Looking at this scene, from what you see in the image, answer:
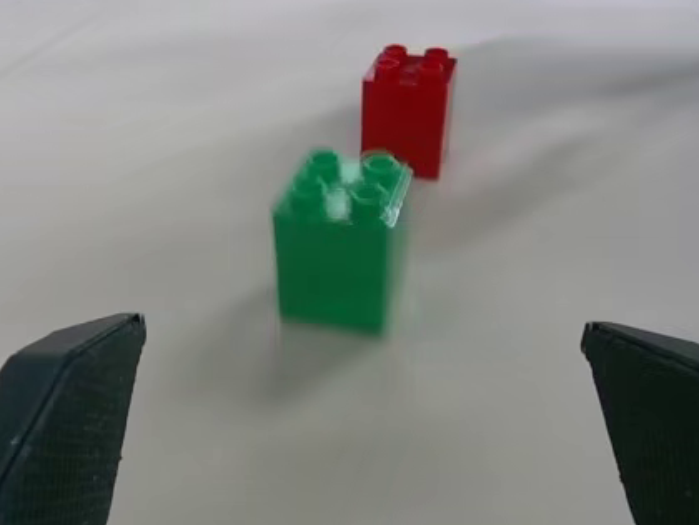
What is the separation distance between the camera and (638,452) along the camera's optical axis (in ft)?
0.283

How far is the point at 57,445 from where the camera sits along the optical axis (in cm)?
6.6

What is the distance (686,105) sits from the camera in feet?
1.055

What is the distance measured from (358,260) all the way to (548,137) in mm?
154

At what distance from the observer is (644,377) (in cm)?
8.6

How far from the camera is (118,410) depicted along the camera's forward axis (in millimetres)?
87

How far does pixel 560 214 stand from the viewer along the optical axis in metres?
0.244

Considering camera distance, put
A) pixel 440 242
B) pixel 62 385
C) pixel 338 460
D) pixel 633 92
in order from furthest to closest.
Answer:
pixel 633 92
pixel 440 242
pixel 338 460
pixel 62 385

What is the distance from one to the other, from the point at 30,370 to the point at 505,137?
26.0cm

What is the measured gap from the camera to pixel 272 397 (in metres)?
0.173

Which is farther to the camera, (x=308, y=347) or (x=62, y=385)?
(x=308, y=347)

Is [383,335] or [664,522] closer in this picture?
[664,522]

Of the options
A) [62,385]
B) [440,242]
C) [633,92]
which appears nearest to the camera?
[62,385]

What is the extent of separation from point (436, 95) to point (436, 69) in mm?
11

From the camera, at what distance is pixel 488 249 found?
0.227 meters

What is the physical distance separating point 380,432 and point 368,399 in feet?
0.040

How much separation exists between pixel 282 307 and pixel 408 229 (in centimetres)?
6.3

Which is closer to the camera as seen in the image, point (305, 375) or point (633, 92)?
point (305, 375)

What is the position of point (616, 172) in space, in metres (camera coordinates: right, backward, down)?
(0.107, -0.269, -0.036)

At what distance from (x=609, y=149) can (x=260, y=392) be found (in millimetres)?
193

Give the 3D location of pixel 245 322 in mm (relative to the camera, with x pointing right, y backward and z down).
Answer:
(-32, -200, 19)

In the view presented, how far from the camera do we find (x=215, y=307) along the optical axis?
20.6cm

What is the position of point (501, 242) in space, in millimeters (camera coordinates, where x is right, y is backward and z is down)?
(52, -230, -7)
